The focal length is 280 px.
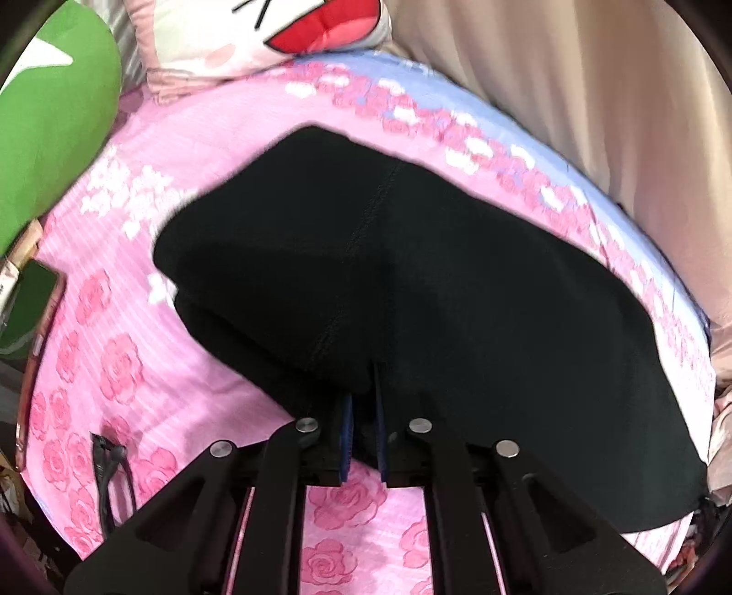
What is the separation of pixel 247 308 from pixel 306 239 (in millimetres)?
43

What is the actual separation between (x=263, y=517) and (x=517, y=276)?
0.188 m

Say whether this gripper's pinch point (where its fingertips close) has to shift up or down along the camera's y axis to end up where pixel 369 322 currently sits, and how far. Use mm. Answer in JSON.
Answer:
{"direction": "up", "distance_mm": 24}

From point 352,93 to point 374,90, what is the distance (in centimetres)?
3.4

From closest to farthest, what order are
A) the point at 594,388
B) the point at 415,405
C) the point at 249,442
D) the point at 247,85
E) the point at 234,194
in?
the point at 415,405 < the point at 249,442 < the point at 234,194 < the point at 594,388 < the point at 247,85

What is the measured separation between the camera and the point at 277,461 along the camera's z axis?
0.061 meters

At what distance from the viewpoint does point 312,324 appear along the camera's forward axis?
11.4 cm

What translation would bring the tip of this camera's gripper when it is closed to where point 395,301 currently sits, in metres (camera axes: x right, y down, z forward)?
(0.016, -0.033, 0.007)

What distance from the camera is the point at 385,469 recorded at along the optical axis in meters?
0.066

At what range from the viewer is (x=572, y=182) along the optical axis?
0.300 metres

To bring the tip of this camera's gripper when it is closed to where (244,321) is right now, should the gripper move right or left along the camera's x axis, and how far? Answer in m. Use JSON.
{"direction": "left", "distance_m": 0.053}

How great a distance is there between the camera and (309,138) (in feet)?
0.545

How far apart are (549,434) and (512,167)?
10.79 inches

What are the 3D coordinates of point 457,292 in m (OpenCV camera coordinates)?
(0.052, -0.003, 0.151)

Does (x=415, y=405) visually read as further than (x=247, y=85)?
No

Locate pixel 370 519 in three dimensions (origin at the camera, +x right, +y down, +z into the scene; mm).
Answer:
(3, 110, 108)

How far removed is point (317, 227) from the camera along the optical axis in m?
0.137

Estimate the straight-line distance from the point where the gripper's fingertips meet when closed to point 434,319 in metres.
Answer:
0.044

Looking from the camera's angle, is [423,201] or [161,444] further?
[423,201]

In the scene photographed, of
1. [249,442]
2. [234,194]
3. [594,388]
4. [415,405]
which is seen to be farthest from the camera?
[594,388]

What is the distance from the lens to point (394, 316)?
135mm

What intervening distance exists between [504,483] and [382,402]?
0.165 feet

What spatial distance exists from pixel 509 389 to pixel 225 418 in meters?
0.153

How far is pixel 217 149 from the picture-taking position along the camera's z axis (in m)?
0.184

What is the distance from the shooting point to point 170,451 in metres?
0.098

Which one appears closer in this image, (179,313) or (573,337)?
(179,313)

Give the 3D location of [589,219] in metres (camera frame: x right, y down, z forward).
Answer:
(0.295, -0.104, 0.271)
